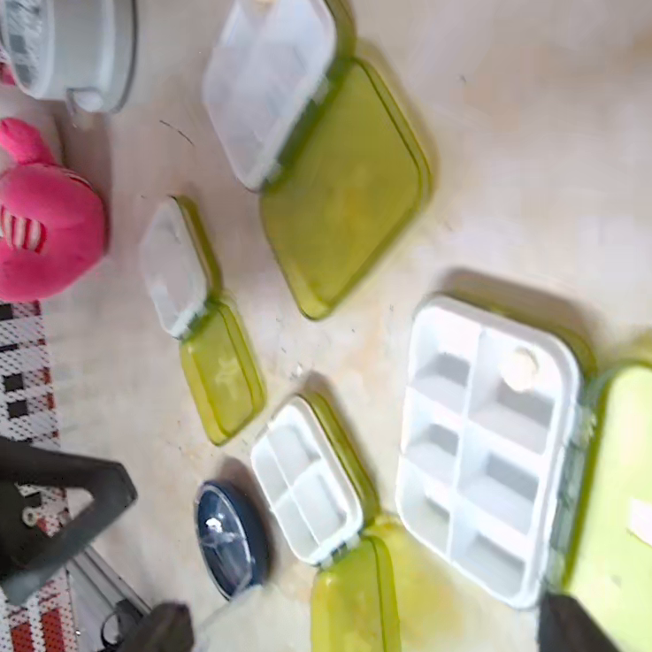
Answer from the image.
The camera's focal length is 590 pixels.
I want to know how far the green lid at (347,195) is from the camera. 26.1 cm
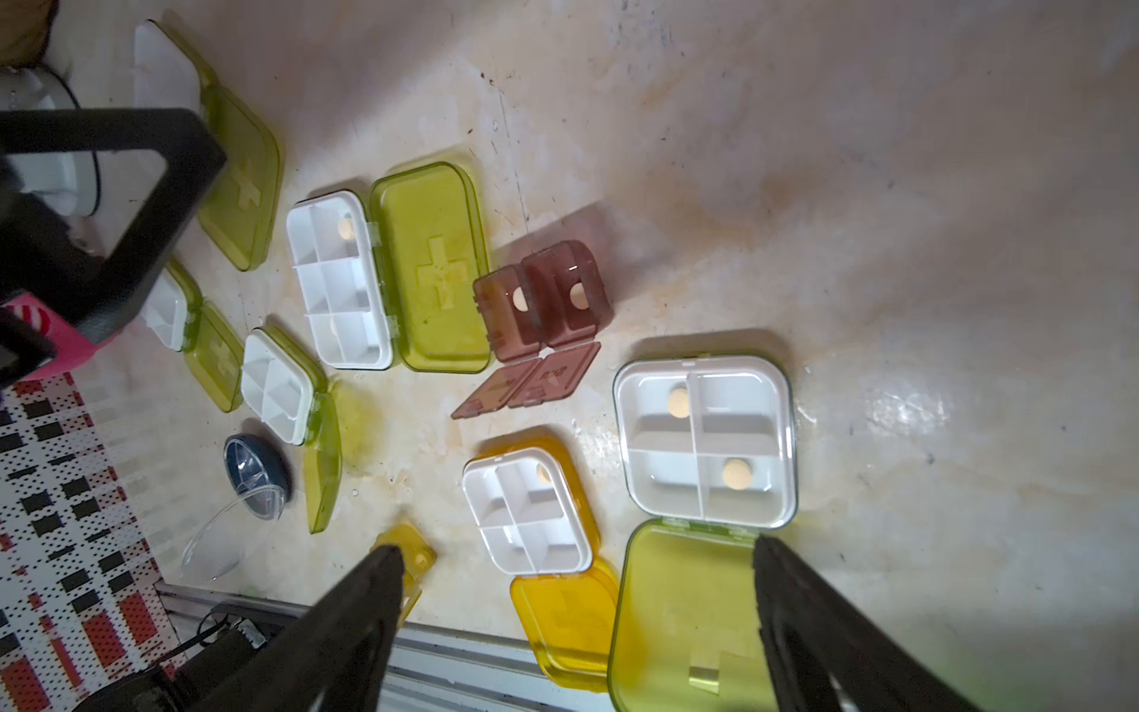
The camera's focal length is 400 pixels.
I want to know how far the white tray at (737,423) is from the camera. 16.2 cm
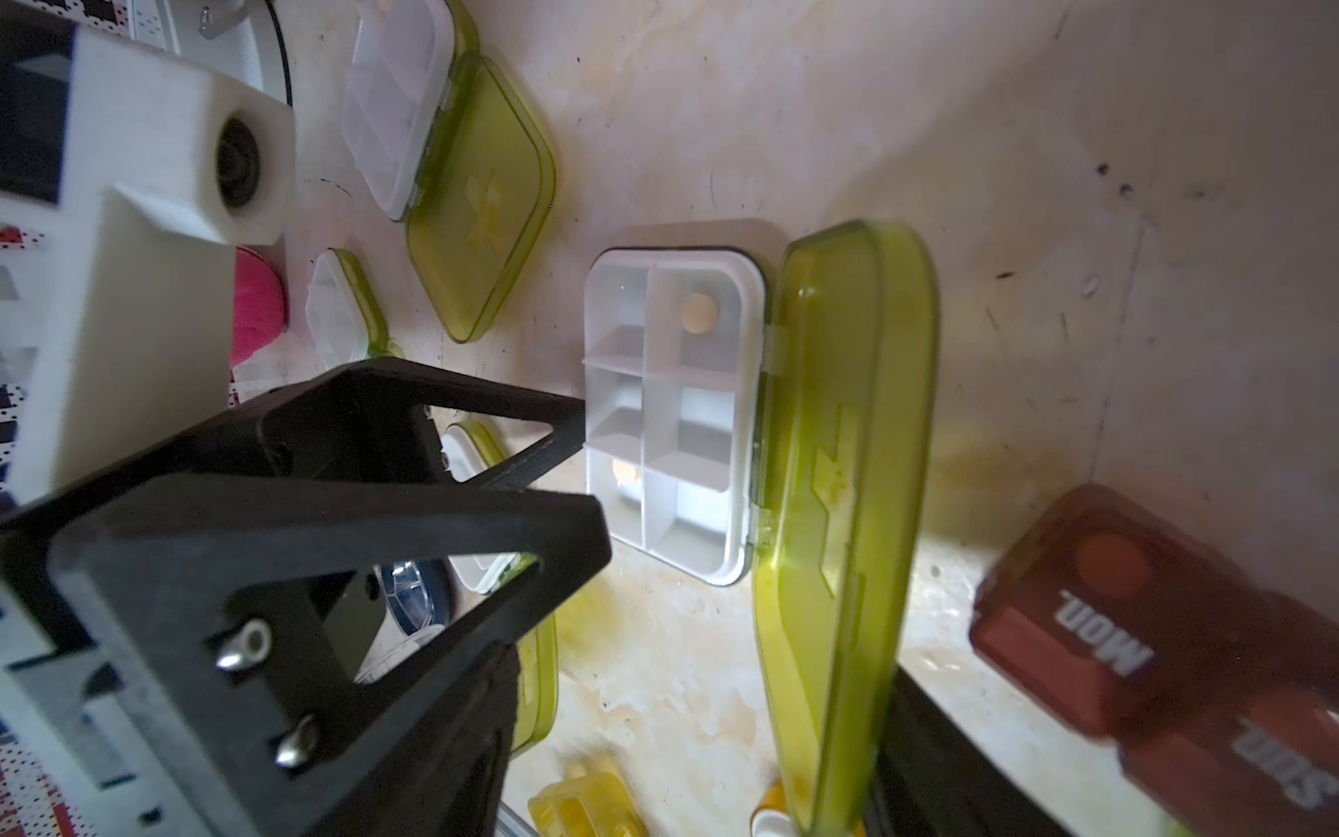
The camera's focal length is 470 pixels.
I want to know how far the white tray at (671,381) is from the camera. 14.3 cm
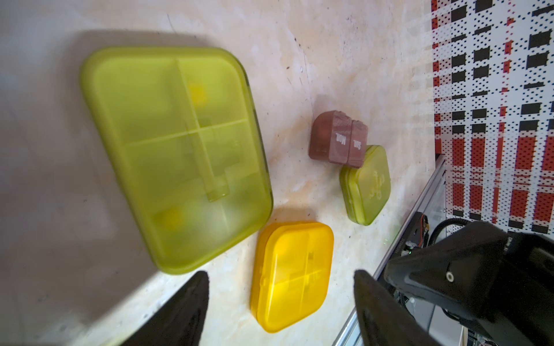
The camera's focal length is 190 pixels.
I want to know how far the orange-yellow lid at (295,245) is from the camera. 14.5 cm
